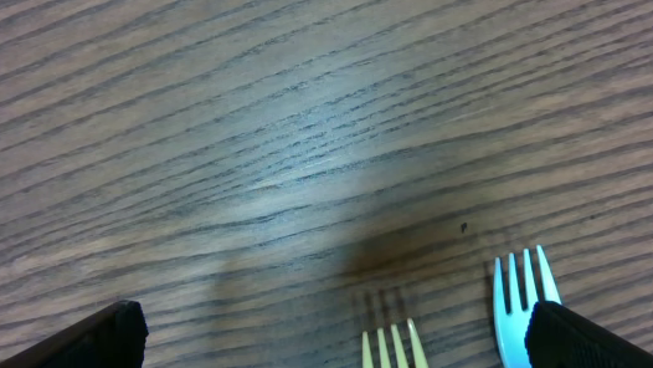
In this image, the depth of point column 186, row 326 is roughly 15.0cm.
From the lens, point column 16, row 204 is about 15.5cm away.
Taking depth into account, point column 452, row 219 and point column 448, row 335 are 4.2cm apart.
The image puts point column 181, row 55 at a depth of 15.4cm.
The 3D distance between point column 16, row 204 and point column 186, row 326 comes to 8.1cm.
